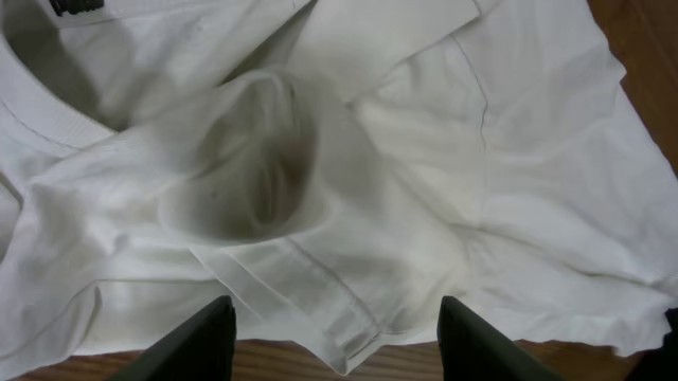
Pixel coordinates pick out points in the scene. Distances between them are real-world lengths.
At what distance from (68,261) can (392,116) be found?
0.144 metres

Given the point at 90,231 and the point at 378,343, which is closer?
the point at 90,231

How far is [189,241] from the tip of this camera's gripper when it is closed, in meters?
0.079

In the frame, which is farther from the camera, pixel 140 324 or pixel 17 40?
pixel 140 324

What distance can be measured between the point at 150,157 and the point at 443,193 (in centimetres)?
14.6

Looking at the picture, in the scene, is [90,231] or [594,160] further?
[594,160]

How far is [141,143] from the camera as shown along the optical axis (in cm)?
11.7

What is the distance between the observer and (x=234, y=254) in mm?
153

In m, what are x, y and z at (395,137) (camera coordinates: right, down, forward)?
(0.027, -0.026, 0.167)

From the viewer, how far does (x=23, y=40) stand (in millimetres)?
98

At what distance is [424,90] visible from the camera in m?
0.164

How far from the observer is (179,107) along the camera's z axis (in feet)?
0.395

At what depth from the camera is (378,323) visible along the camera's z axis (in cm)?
20.0

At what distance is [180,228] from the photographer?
0.138 metres

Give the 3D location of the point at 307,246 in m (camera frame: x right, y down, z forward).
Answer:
(-0.016, 0.027, 0.167)

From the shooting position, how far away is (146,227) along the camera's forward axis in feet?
0.439

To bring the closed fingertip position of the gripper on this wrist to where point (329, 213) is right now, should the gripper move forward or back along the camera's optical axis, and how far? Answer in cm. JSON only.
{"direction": "forward", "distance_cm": 6.7}

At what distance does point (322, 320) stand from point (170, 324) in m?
0.074

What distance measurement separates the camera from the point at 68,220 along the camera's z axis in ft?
0.400

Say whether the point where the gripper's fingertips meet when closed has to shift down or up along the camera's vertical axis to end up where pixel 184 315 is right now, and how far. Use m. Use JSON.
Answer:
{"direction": "down", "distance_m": 0.022}

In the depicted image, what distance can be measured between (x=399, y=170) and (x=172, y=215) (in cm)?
10.7

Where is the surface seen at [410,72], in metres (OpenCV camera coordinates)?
(0.032, -0.054, 0.157)

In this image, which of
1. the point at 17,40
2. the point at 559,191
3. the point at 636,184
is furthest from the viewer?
the point at 636,184

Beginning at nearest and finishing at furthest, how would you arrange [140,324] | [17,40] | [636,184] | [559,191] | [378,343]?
[17,40] → [140,324] → [378,343] → [559,191] → [636,184]

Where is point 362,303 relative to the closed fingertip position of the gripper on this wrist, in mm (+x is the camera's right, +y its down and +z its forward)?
(14, 29, 98)

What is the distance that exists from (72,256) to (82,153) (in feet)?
0.135

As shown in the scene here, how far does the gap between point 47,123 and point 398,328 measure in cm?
19.5
